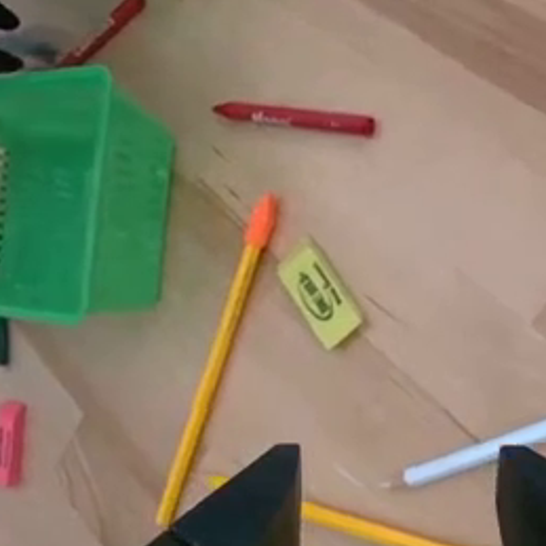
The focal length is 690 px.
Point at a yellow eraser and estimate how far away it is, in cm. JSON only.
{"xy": [317, 289], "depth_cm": 29.5}
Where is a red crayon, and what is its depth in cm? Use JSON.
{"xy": [256, 114], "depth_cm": 31.6}
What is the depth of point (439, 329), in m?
0.273
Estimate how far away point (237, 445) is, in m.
0.321
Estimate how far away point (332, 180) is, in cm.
29.9
